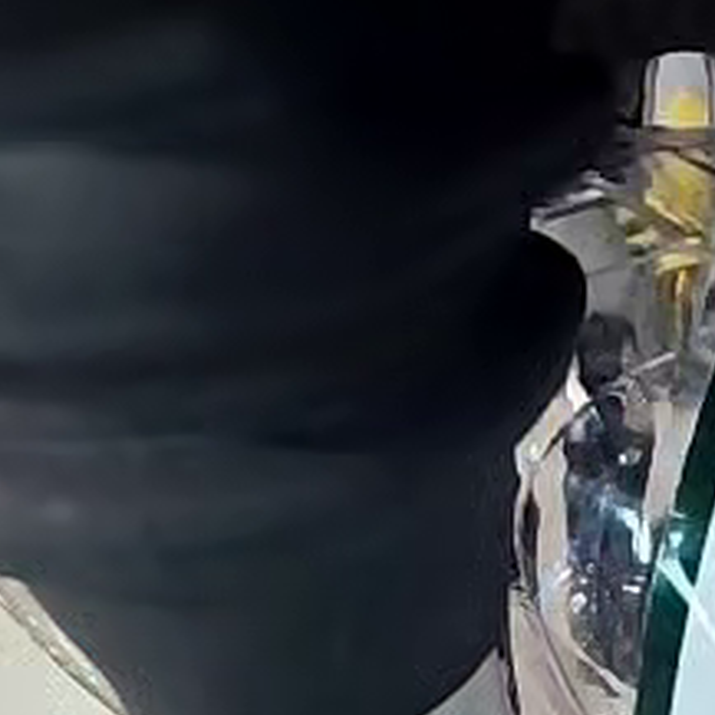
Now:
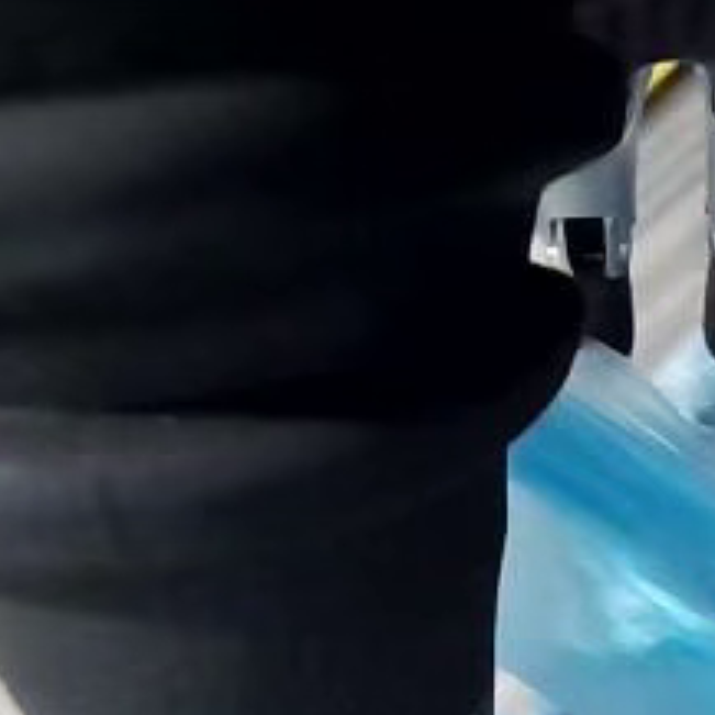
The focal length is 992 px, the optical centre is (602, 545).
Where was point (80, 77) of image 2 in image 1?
on the gripper
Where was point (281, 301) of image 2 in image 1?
on the gripper
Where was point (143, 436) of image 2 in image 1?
on the gripper
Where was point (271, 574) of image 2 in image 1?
on the gripper
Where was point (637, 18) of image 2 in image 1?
on the gripper
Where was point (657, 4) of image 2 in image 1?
on the gripper
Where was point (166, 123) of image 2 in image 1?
on the gripper
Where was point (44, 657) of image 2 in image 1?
on the gripper
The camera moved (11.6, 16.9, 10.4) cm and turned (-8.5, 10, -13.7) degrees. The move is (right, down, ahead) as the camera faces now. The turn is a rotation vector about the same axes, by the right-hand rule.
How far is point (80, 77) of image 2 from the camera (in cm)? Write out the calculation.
Match in image 1: it moves with the camera, so can't triangulate
Estimated depth: about 4.1 cm
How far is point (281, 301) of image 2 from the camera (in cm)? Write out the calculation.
Match in image 1: it moves with the camera, so can't triangulate
Estimated depth: about 4.8 cm
